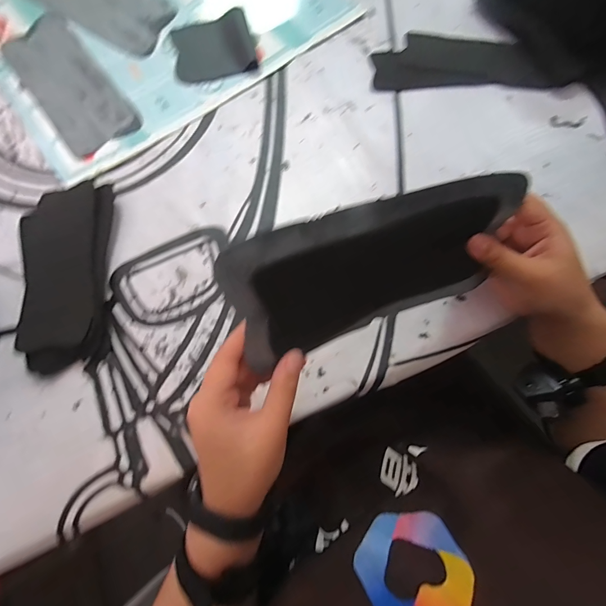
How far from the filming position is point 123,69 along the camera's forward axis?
17.43 inches

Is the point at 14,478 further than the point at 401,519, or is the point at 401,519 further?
the point at 14,478

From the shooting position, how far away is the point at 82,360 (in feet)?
1.03

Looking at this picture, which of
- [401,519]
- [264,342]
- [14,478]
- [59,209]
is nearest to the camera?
[264,342]

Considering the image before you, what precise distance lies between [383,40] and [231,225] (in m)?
0.35

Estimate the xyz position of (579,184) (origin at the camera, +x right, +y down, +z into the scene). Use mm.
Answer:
(307, -132, 362)

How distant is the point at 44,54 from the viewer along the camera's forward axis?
1.454 feet

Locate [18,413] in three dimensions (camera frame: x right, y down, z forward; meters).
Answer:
(-0.267, 0.104, 0.305)

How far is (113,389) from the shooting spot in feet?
1.01

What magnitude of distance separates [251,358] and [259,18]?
1.660 ft

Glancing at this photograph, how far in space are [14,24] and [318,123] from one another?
448 millimetres

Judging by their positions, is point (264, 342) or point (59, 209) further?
point (59, 209)

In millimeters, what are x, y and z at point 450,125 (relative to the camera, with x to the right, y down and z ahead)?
(181, -218, 398)

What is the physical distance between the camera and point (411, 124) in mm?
399

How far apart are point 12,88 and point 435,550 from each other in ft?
2.30

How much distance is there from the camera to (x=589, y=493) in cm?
21.7

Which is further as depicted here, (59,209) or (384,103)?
(384,103)

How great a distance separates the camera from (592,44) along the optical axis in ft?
1.33

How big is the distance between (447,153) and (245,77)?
285 mm

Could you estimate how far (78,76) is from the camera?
1.439 feet

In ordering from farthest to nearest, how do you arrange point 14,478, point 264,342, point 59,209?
point 59,209 > point 14,478 > point 264,342

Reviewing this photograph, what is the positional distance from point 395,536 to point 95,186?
17.51 inches

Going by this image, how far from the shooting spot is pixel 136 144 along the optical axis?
15.97 inches
